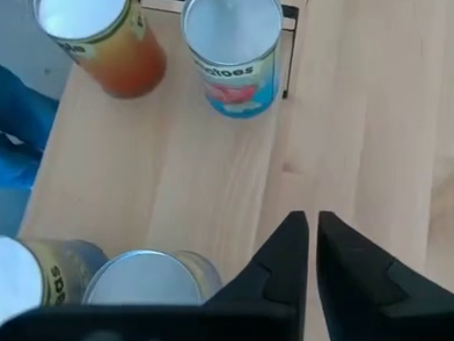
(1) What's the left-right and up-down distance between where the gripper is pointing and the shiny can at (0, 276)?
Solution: left: 160 millimetres; down: 72 millimetres
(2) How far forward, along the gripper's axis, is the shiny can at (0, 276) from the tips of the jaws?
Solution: 79 millimetres
